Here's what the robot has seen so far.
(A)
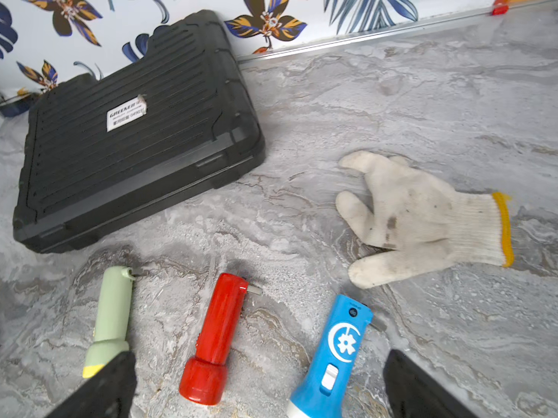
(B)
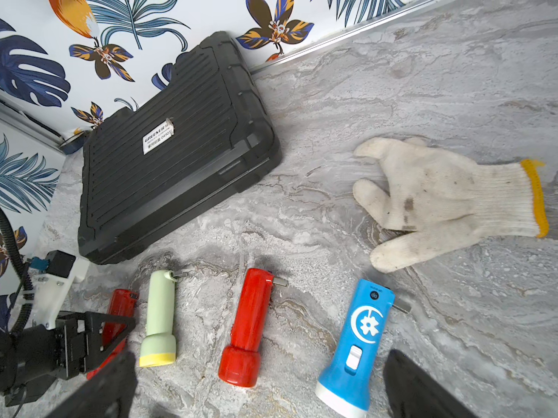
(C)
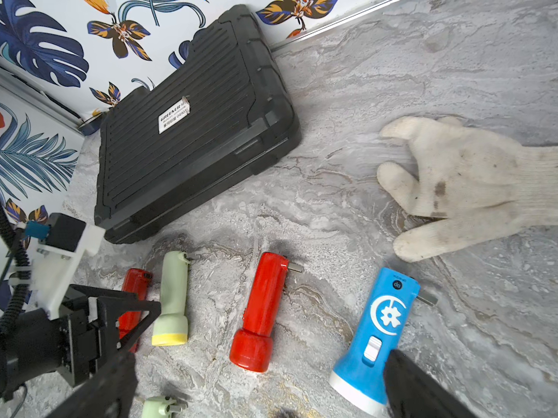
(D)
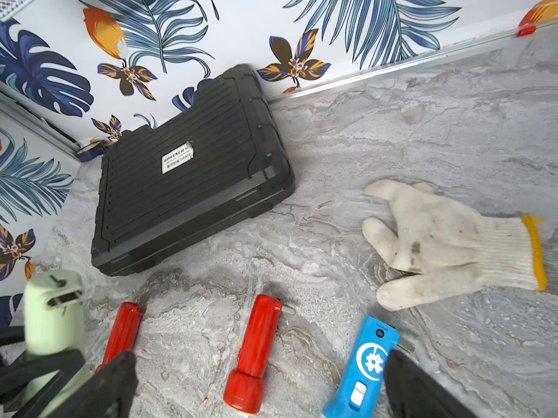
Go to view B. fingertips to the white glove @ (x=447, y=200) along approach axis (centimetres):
18.7
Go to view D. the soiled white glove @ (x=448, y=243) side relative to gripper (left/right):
right
